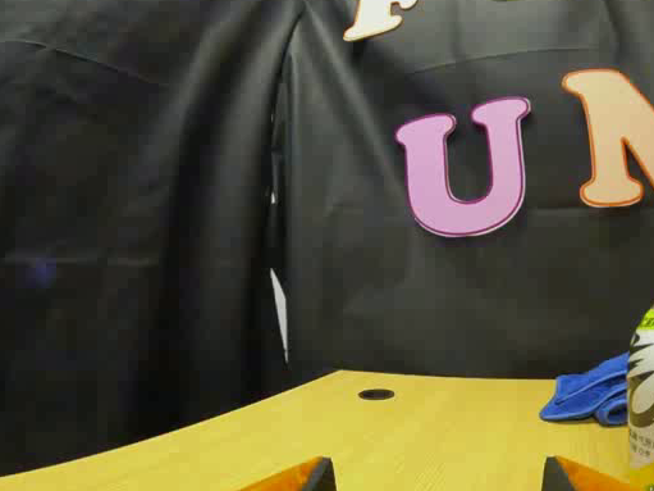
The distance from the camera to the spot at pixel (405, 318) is 786 mm.
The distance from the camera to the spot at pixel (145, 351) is 710 mm.
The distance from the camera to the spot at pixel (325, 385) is 713 mm.
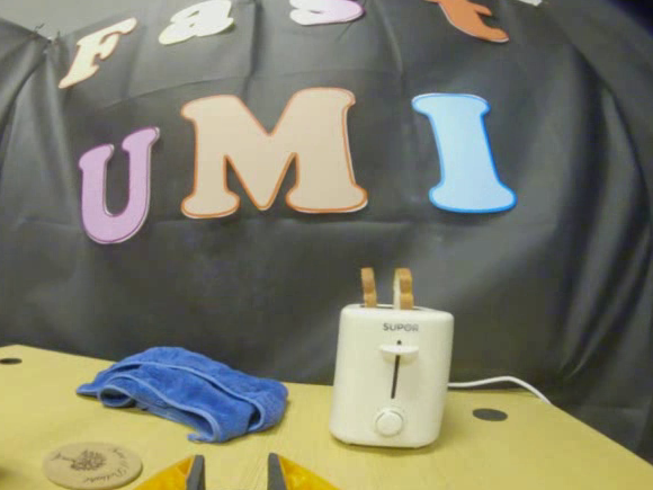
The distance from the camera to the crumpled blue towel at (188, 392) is 385 mm.
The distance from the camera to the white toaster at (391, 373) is 363 mm.
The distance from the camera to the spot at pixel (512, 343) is 587 mm.
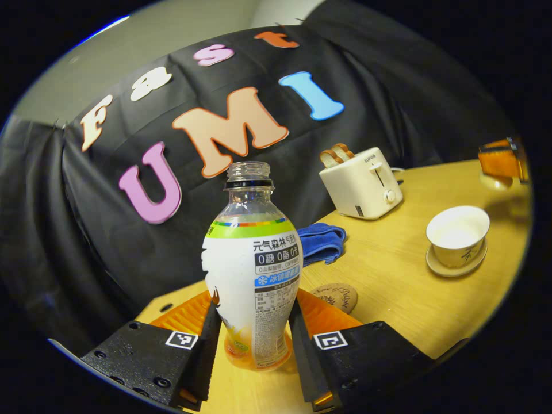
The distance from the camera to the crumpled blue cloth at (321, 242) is 352 mm.
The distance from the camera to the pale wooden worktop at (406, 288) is 161 mm.
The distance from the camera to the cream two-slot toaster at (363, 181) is 362 mm.
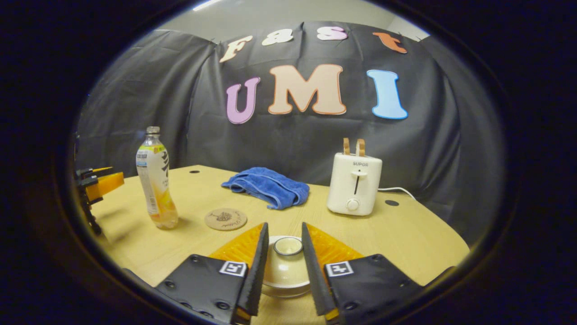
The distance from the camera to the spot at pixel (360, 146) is 411 mm.
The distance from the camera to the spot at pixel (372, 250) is 187 mm.
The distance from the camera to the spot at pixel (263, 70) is 665 mm.
